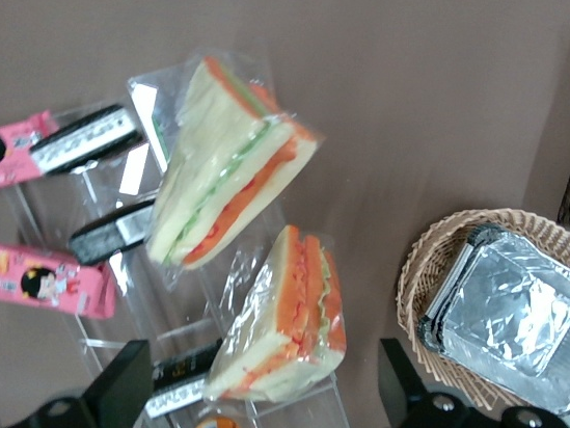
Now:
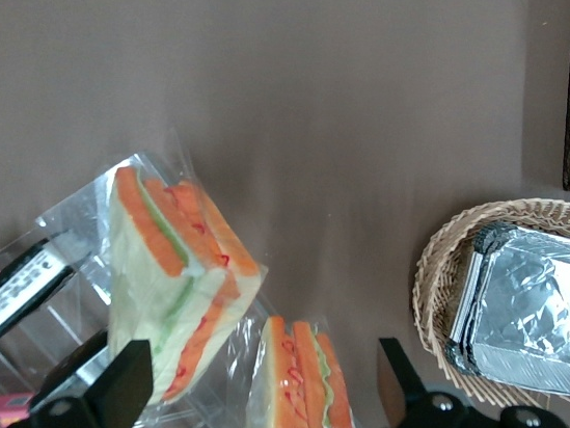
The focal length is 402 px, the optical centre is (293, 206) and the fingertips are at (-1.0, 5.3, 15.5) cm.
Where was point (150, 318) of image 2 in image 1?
[221, 155]
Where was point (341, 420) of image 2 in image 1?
[333, 307]
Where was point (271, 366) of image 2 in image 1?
[284, 254]
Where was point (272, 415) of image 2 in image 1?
[280, 283]
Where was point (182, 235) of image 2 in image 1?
[261, 101]
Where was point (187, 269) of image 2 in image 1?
[267, 117]
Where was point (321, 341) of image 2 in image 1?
[326, 255]
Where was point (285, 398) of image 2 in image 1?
[292, 277]
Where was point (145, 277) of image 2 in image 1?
[229, 118]
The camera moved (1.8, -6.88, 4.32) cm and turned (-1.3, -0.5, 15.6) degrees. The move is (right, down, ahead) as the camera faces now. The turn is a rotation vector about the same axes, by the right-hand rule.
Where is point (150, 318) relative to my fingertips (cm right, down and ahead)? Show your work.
Same point in image 1: (221, 155)
Lens distortion: small
Corrected for the turn = (221, 155) rotated by (1.3, 0.5, -15.6) degrees = (212, 167)
Parallax in y = 167 − 318 = -151 px
Pixels from centre = 167 − 206 = -39 px
Depth = (focal length × move down − pixels from centre × move ahead) ÷ parallax = (402 × (-6.88) − (-39) × 4.32) ÷ (-151) = (-2765.76 − (-168.48)) ÷ (-151) = -2597.28 ÷ (-151) = 17.2 cm
Right of the camera = (x − centre x) × depth ÷ focal length = (150 − 293) × 17.2 ÷ 402 = -6.1 cm
Down from the camera = (y − centre y) × depth ÷ focal length = (318 − 206) × 17.2 ÷ 402 = 4.8 cm
From the fingertips = (right, down, depth) − fingertips = (-6.1, 4.8, 17.2) − (-1.0, 5.3, 15.5) = (-5.1, -0.5, 1.7) cm
If I closed now, would that point be between the fingertips? no
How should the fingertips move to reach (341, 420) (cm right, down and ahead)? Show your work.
Same point in image 1: (333, 307)
Lens distortion: small
Corrected for the turn = (333, 307) rotated by (1.3, 0.5, -15.6) degrees = (361, 283)
Parallax in y = 283 − 420 = -137 px
Pixels from centre = 283 − 206 = 77 px
Depth = (focal length × move down − pixels from centre × move ahead) ÷ parallax = (402 × (-6.88) − 77 × 4.32) ÷ (-137) = (-2765.76 − 332.64) ÷ (-137) = -3098.4 ÷ (-137) = 22.6 cm
Right of the camera ≈ 2.7 cm
Down from the camera ≈ 12.2 cm
From the fingertips = (right, down, depth) − fingertips = (2.7, 12.2, 22.6) − (-1.0, 5.3, 15.5) = (3.7, 6.9, 7.1) cm
If I closed now, would that point be between the fingertips? no
